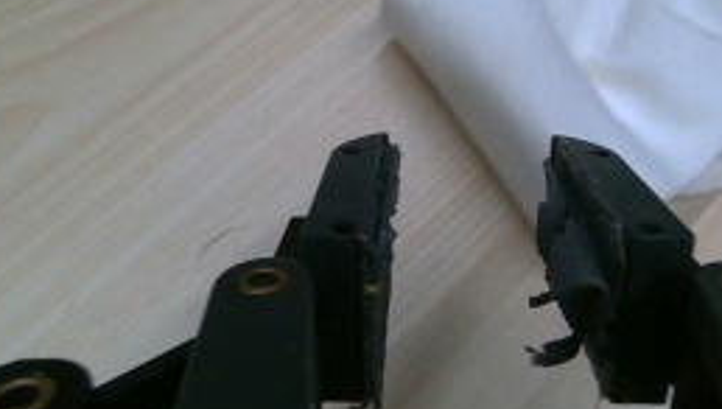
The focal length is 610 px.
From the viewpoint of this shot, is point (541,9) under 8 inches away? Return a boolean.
true
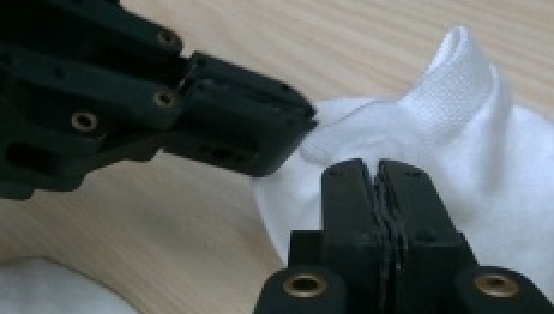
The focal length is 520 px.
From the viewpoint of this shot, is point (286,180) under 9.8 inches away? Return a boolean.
true
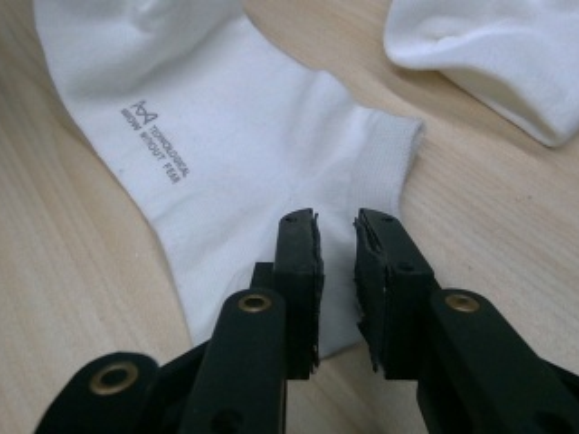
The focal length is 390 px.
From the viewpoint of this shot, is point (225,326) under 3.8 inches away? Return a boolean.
true
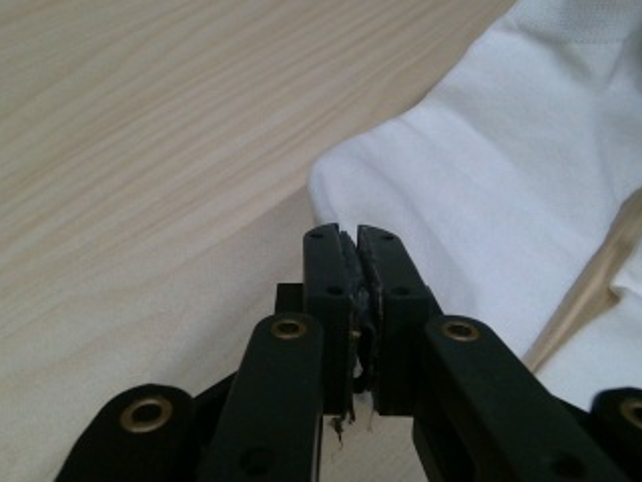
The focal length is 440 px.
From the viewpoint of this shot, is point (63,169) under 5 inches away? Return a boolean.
false
